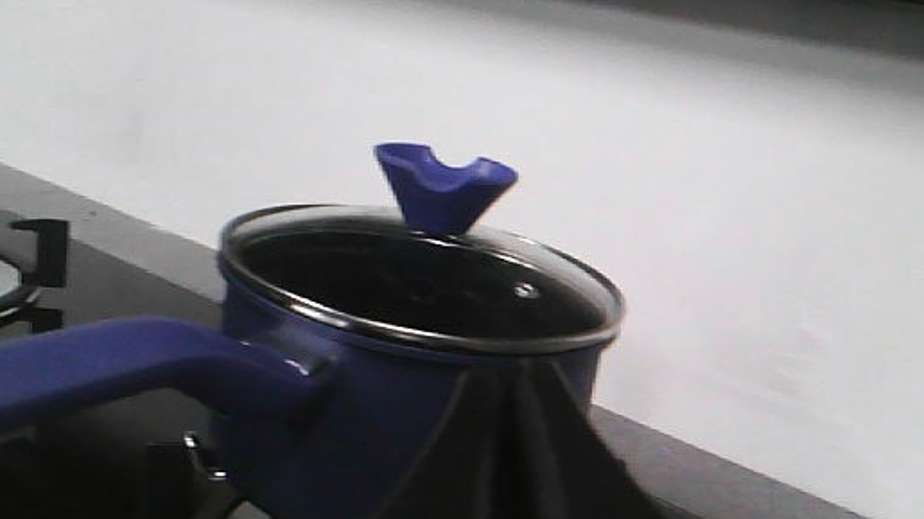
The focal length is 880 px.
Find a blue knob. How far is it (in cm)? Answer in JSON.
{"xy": [442, 185], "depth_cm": 34.8}
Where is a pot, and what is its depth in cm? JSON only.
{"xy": [357, 406], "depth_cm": 29.8}
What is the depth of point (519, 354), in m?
0.307
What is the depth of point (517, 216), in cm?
66.8
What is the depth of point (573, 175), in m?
0.643
